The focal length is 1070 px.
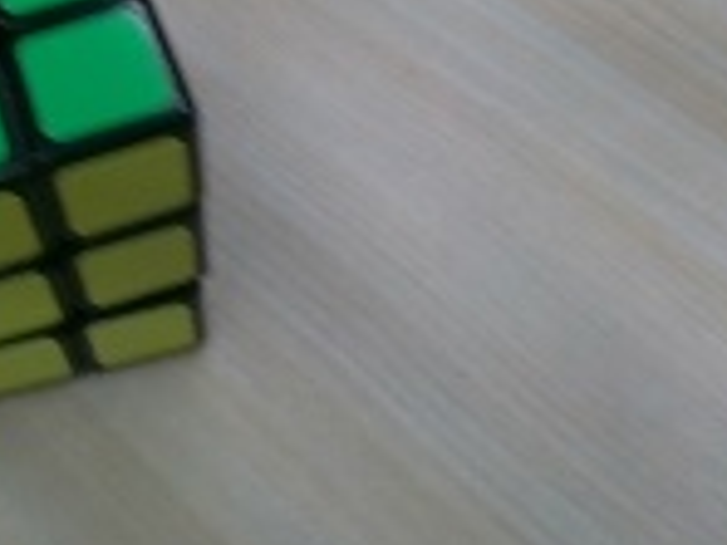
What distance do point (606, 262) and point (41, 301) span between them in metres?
0.09

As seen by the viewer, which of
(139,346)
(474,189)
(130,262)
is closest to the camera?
(130,262)

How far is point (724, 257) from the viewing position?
0.17 meters

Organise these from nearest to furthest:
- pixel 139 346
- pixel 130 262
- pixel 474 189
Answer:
1. pixel 130 262
2. pixel 139 346
3. pixel 474 189

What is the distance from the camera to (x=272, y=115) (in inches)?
7.08

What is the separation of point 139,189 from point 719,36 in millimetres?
119

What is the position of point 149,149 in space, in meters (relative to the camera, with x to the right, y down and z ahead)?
(-0.023, -0.013, 0.113)

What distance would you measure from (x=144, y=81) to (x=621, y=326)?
0.286 feet

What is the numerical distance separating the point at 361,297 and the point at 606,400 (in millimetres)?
38

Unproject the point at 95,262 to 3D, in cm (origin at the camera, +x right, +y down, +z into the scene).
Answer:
(-3.3, -0.1, 12.8)

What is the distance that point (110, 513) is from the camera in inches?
5.87

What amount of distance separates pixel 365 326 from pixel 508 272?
0.079 feet

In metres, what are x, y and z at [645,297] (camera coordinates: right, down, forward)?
(0.042, 0.003, 0.171)

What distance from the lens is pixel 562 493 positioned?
0.16m

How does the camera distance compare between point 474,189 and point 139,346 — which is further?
point 474,189

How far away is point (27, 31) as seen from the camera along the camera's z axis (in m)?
0.12

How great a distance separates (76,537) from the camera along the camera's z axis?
14.7cm

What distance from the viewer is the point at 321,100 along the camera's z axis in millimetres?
182

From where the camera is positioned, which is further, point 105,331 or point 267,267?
point 267,267

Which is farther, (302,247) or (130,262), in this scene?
(302,247)

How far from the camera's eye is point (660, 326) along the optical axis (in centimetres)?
16.9

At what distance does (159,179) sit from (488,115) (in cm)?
8.0

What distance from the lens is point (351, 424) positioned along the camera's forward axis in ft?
0.52
